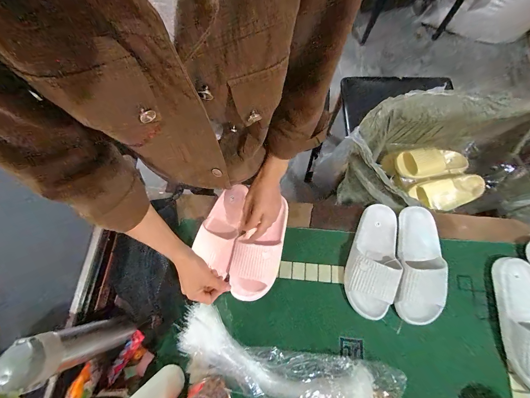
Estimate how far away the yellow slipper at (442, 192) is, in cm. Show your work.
Edges: (410, 196), (485, 184)
True size across the line of sight ~ 24.6 cm
Size in pixels = sqrt((485 - 410)**2 + (196 - 184)**2) = 76 px
Focal length ~ 220 px
Depth = focal length * true size / size in pixels = 220 * 24.6 / 76 = 71.2 cm
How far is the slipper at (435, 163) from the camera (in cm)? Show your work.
Edges: (394, 170), (467, 159)
True size across the line of sight ~ 24.2 cm
Size in pixels = sqrt((467 - 394)**2 + (170 - 159)**2) = 74 px
Depth = focal length * true size / size in pixels = 220 * 24.2 / 74 = 71.9 cm
